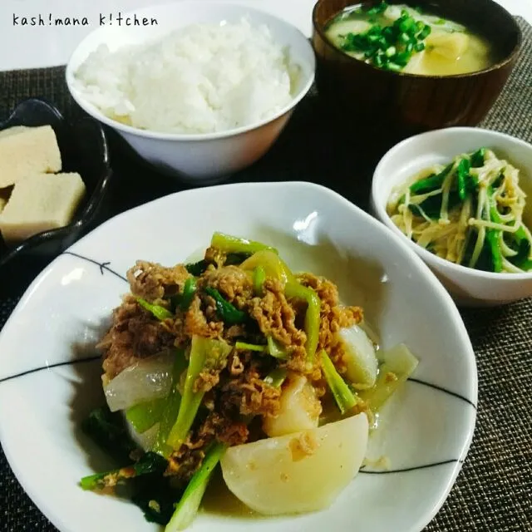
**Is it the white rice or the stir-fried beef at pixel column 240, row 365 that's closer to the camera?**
The stir-fried beef

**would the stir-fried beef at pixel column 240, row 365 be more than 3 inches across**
Yep

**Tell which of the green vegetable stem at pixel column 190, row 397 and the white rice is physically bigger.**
The white rice

